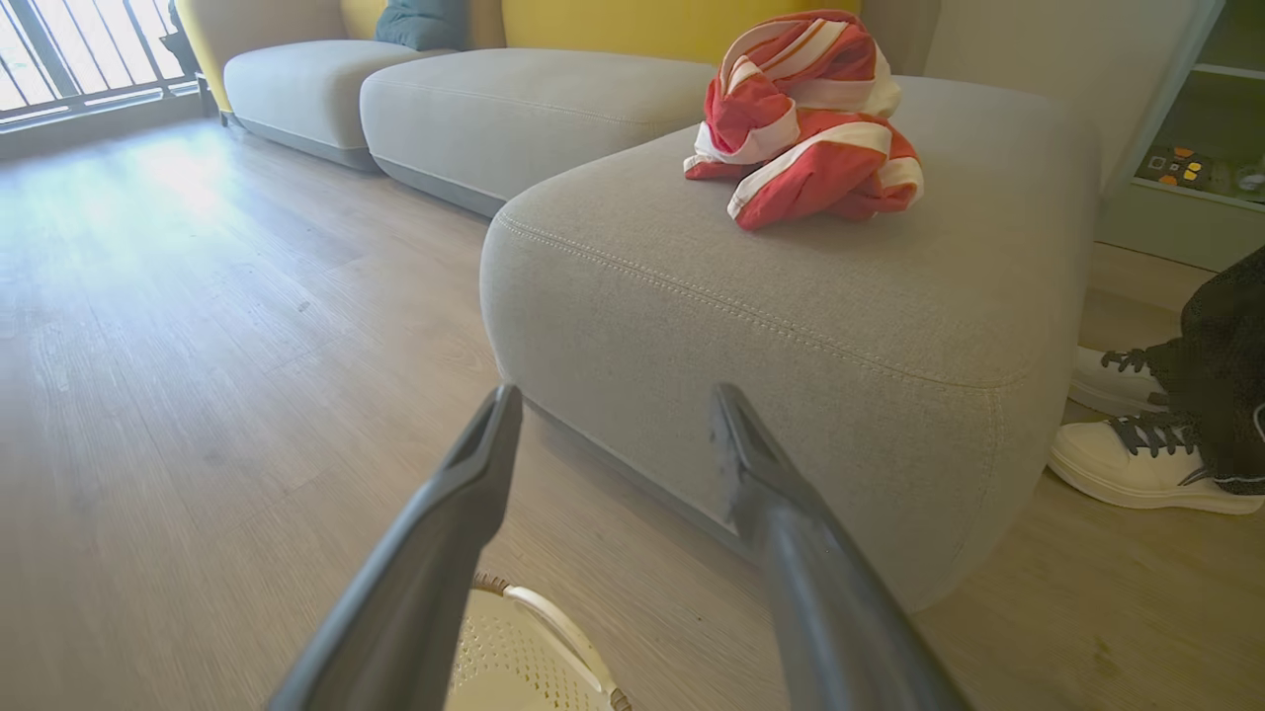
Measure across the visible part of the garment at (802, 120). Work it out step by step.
Physical span ~ 18.4 cm
Endpoints: (696, 138), (897, 105)
Span in the image = sqrt((897 - 696)**2 + (138 - 105)**2) = 204 px
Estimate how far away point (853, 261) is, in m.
0.376
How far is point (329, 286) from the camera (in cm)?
108.5
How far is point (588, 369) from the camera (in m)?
0.502
